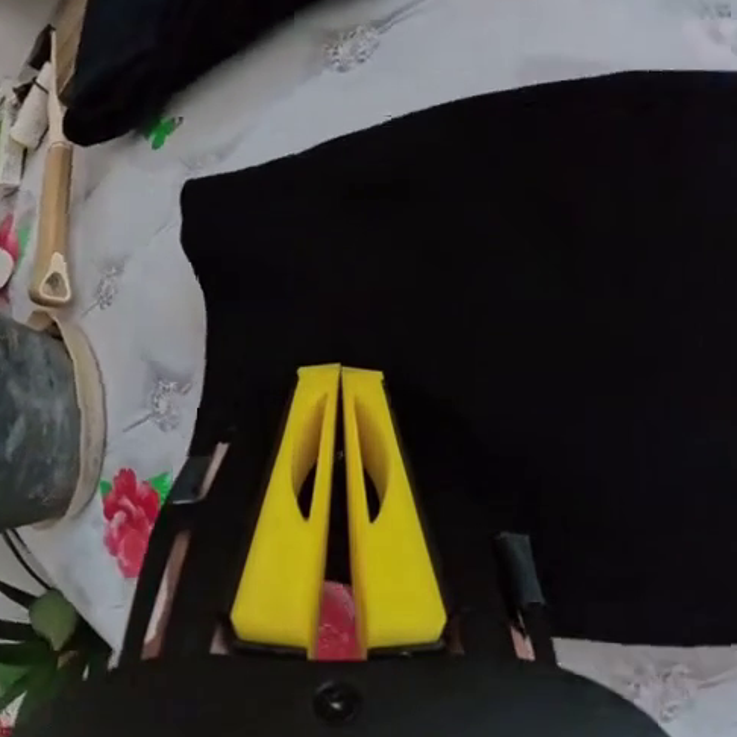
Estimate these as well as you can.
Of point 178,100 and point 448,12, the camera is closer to point 448,12.
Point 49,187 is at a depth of 31 centimetres.
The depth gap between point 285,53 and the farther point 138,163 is 7 centimetres.
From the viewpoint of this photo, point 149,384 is 26 centimetres away.
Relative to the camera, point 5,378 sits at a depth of 21 centimetres.
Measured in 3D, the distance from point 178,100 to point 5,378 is 23 centimetres.
